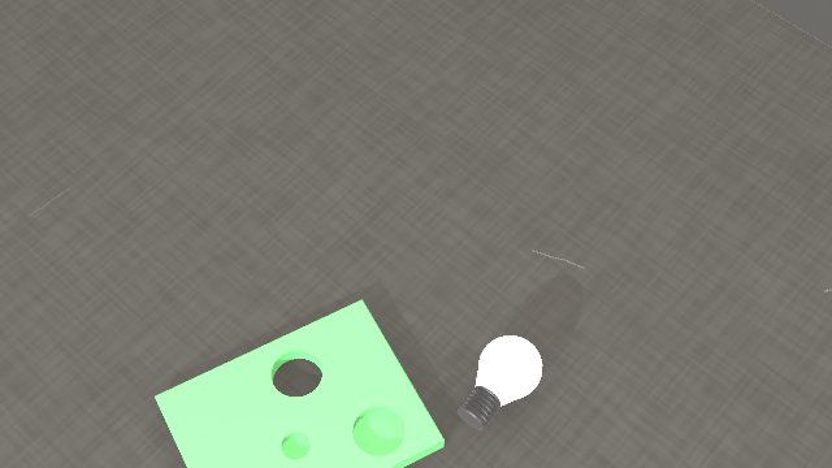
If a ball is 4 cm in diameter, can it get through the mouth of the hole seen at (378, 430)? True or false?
false
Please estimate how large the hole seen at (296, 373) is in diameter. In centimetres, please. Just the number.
2
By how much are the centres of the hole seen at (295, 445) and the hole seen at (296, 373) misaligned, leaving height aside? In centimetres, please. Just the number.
3
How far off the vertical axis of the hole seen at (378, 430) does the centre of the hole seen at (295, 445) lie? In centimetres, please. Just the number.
4
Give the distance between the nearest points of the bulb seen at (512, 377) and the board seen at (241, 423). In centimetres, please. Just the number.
1
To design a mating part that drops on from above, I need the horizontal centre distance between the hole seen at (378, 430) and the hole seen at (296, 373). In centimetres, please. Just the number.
5
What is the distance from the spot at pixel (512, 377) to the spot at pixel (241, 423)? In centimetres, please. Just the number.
12
